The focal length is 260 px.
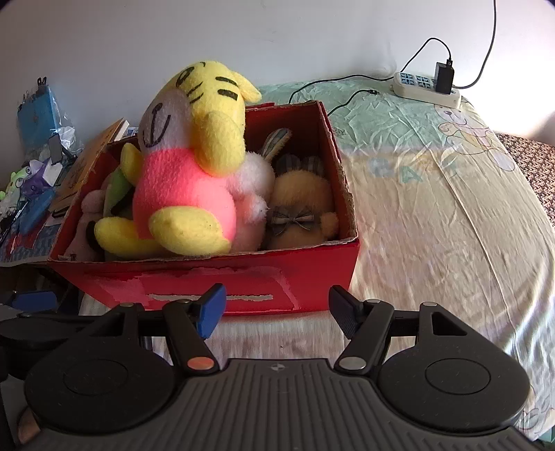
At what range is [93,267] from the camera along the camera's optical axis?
0.178m

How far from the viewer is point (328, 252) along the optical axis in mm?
160

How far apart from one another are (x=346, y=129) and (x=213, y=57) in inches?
15.20

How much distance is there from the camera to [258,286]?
0.650 feet

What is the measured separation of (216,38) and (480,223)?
656 mm

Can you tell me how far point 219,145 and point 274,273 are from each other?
95mm

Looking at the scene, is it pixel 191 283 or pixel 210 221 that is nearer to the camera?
pixel 210 221

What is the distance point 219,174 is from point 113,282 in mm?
141

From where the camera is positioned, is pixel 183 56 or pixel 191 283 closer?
pixel 191 283

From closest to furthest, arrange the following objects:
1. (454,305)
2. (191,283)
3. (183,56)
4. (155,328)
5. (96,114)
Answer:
1. (155,328)
2. (191,283)
3. (454,305)
4. (183,56)
5. (96,114)

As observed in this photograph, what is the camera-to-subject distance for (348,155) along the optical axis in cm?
39.5

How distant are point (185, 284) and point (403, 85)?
22.77 inches

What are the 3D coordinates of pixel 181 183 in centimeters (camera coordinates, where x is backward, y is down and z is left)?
(-16.6, -2.8, 6.6)

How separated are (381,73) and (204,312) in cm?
69.7

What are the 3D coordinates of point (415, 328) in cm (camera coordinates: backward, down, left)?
(-8.0, 3.8, -5.0)

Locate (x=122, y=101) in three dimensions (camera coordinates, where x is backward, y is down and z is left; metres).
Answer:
(-0.601, -0.367, 0.464)

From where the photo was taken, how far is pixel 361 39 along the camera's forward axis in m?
0.485

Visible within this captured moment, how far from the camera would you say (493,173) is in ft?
1.091

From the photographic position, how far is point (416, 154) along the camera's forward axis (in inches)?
14.93

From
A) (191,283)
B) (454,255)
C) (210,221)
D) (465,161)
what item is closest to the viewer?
(210,221)

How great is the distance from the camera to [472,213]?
0.297m

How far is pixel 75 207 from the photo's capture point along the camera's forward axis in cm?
23.1
